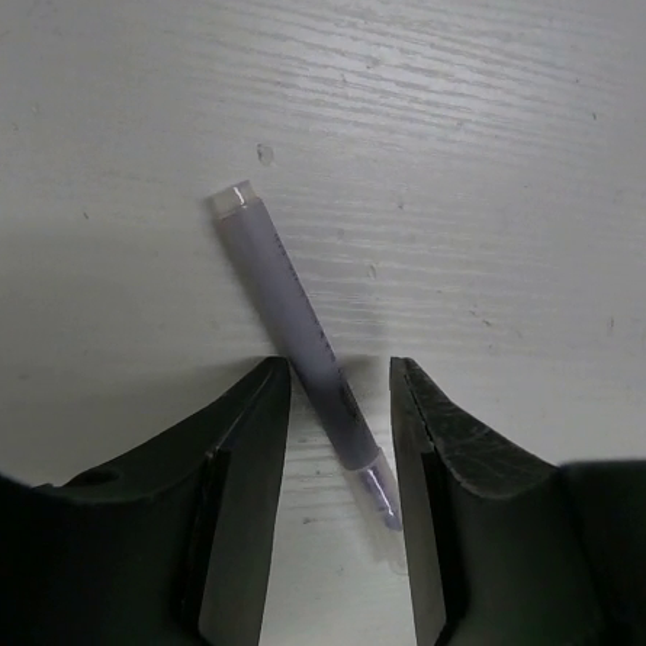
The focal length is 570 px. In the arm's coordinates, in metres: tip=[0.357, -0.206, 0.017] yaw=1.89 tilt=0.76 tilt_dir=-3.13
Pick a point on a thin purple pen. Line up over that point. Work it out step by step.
Thin purple pen: pixel (293, 317)
Where the gripper would land: (333, 363)
Offset right in the picture ≈ -0.010 m
Offset up in the picture ≈ 0.013 m
Picture right, in the arm's axes = (cos(yaw), sin(yaw)) = (cos(1.89), sin(1.89)) = (-0.314, 0.949)
Picture up, in the arm's axes = (-sin(yaw), cos(yaw)) = (-0.949, -0.314)
Move = offset right × picture right + offset up × picture up = -0.010 × (-0.314, 0.949) + 0.013 × (-0.949, -0.314) = (-0.009, -0.014) m
Target = tip + move = (0.357, -0.206) + (-0.009, -0.014) = (0.348, -0.220) m
Distance to move = √((-0.009)² + (-0.014)²) = 0.017 m
Already lined up (within 0.02 m)? 0.017 < 0.02, so yes
